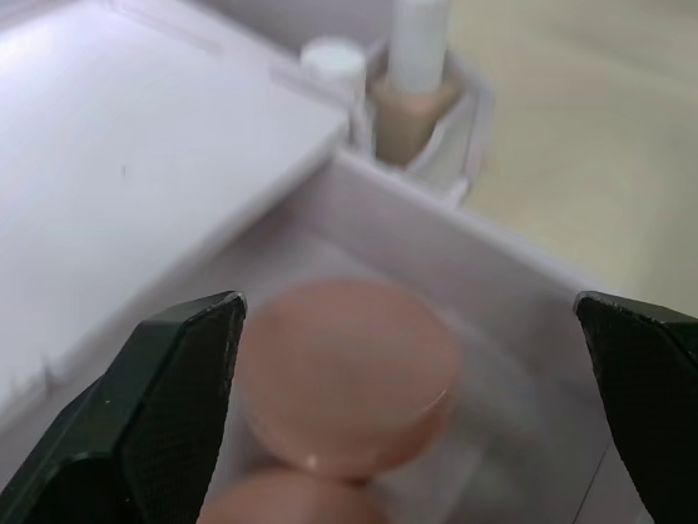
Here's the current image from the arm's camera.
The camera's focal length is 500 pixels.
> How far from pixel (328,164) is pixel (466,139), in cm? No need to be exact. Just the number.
14
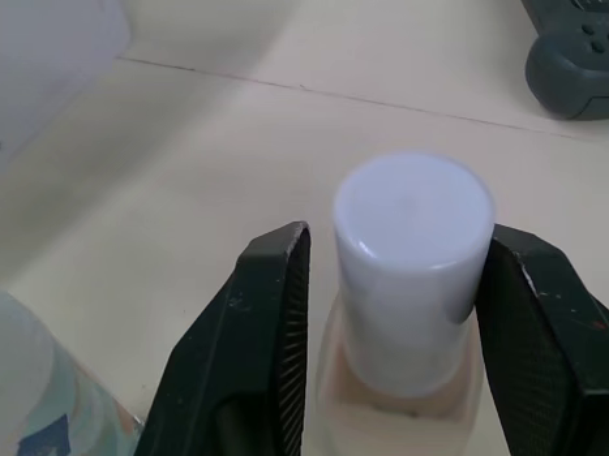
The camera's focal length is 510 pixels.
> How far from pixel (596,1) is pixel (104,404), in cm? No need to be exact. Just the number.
26
